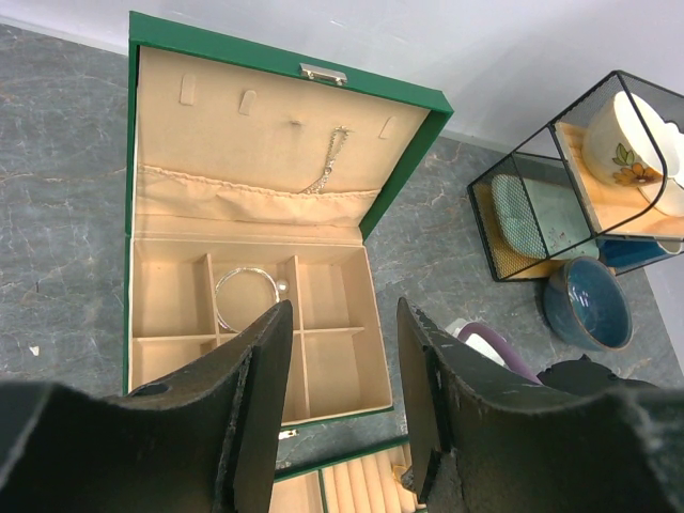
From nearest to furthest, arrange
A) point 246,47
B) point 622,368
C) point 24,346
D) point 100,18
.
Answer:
point 246,47
point 24,346
point 100,18
point 622,368

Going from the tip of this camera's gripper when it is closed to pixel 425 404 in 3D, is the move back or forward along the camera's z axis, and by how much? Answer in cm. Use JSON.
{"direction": "back", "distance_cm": 5.4}

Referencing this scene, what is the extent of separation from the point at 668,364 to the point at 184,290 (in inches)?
31.80

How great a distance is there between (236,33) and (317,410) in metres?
0.434

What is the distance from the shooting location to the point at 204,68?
10.44 inches

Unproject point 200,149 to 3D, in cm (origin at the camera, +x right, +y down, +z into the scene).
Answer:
(-11.2, -8.2, 31.6)

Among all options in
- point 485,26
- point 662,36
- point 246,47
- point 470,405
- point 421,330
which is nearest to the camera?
point 470,405

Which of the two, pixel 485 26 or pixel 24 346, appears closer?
pixel 24 346

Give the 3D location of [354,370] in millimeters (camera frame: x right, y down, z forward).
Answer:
(6, 121, 449)

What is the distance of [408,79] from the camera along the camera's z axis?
0.593 m

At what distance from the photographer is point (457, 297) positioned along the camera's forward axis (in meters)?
0.564

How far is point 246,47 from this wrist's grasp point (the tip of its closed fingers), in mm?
196

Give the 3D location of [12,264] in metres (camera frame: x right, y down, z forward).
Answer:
(-0.283, 0.006, 0.349)

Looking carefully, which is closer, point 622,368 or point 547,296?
point 547,296

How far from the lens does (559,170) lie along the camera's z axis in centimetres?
59.5

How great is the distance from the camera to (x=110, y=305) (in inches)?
14.62

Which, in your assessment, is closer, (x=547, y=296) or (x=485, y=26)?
(x=485, y=26)

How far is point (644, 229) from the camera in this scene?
524 millimetres

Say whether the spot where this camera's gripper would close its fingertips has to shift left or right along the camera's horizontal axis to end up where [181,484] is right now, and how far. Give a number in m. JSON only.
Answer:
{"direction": "left", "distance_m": 0.022}

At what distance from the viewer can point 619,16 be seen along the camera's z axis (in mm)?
533

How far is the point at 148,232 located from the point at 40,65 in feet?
0.769

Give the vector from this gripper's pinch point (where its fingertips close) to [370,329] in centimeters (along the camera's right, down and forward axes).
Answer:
(2.4, 5.5, 28.0)

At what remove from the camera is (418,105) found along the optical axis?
0.319m

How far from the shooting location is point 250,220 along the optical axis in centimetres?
39.0

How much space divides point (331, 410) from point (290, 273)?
14.7cm

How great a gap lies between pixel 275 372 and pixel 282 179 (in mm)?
275

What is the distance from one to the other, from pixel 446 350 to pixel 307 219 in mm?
316
